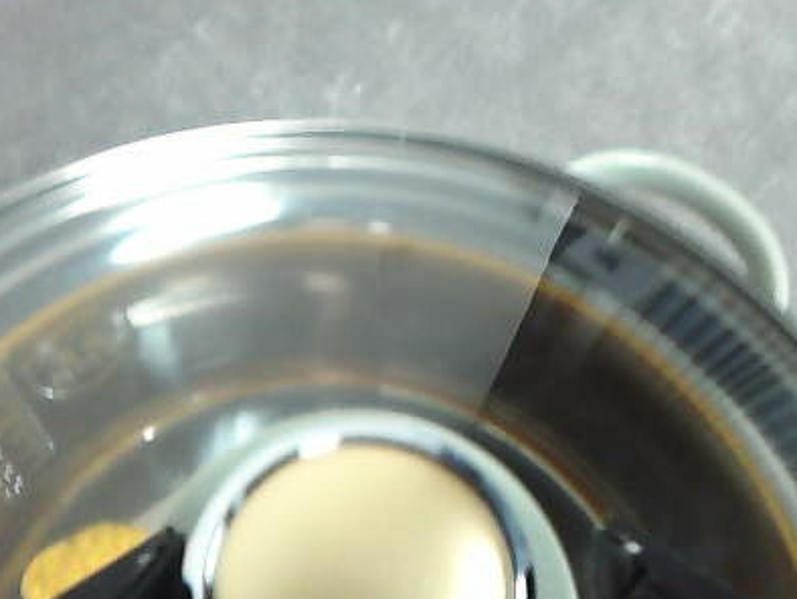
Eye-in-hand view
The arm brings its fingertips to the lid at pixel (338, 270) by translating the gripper 1.3 cm to the left, 1.5 cm up and 10.8 cm forward.
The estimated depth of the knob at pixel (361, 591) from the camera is 12.0 cm.
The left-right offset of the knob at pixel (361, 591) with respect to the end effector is 0.4 cm to the left.
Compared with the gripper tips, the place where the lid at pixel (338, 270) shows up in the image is higher.
